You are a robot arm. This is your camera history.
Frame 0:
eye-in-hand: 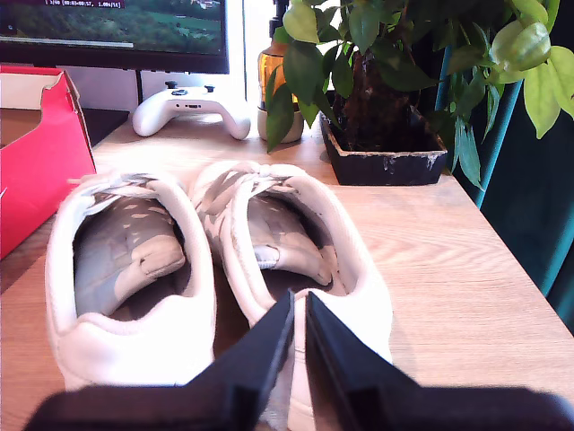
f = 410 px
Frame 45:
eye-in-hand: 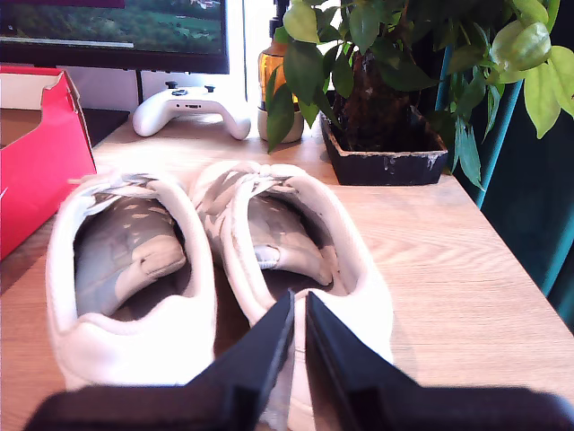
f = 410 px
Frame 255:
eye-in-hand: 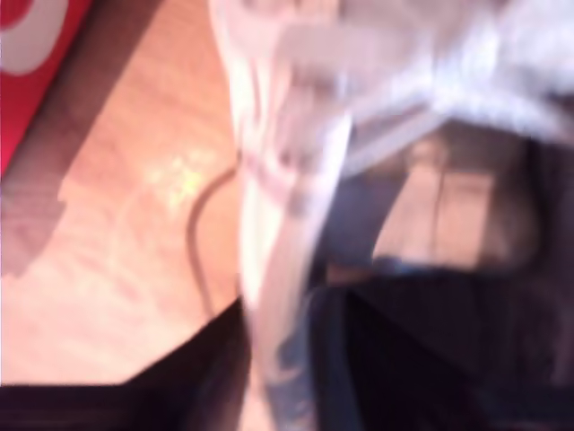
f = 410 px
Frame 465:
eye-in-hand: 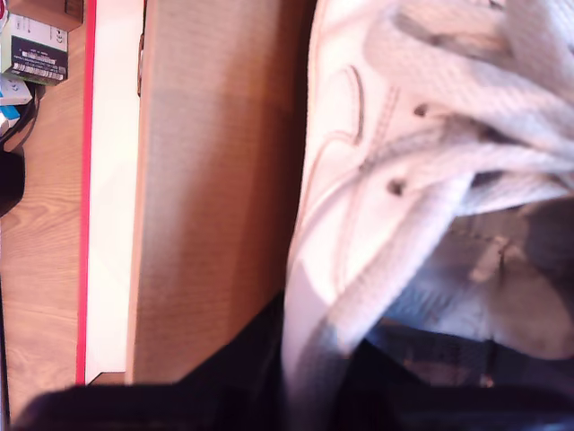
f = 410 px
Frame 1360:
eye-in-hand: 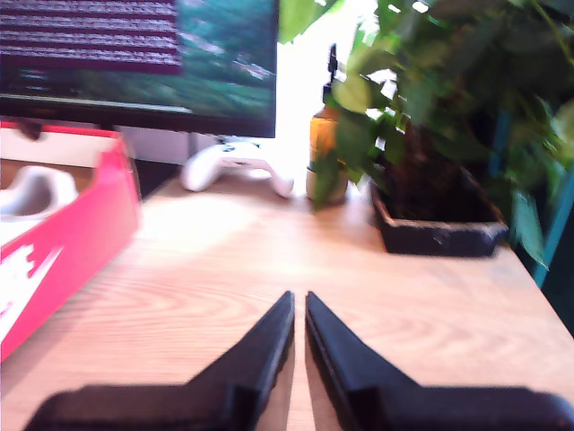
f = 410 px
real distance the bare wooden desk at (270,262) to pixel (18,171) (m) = 0.291
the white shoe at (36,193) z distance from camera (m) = 0.369
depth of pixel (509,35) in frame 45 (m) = 0.363
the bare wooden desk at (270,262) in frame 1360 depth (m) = 0.419
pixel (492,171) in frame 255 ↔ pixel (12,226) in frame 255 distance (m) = 0.199
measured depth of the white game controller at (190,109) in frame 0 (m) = 0.564
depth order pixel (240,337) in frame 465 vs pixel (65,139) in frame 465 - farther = pixel (65,139) in frame 465
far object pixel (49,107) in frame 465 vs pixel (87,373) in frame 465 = pixel (49,107) in frame 465
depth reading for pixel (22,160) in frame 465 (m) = 0.504
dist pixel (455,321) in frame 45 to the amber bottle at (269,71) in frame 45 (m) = 0.349
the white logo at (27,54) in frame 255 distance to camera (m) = 0.139
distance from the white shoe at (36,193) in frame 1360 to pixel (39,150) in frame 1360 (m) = 0.078
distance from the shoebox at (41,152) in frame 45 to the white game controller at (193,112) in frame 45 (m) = 0.240
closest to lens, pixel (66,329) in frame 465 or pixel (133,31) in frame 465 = pixel (133,31) in frame 465
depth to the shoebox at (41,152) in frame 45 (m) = 0.361
